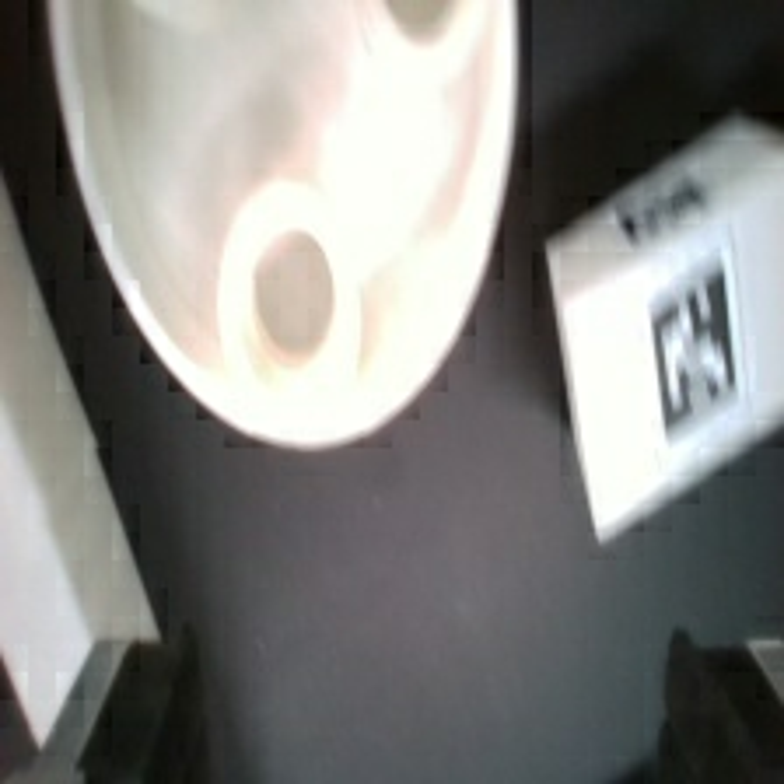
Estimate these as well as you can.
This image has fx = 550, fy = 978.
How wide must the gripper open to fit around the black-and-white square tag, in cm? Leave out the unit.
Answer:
2.0
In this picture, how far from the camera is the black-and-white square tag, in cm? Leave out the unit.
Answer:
14.0
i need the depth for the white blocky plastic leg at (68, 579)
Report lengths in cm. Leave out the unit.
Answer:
13.6
